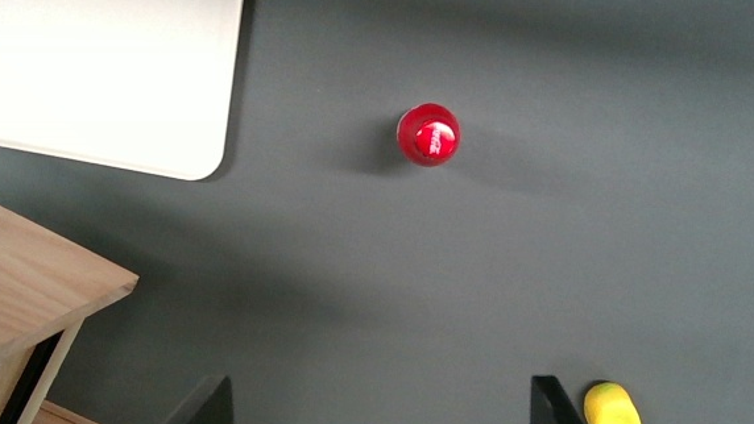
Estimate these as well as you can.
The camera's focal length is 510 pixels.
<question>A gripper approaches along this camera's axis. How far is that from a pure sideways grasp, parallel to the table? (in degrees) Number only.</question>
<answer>81</answer>
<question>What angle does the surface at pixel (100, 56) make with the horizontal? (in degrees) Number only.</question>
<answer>0</answer>
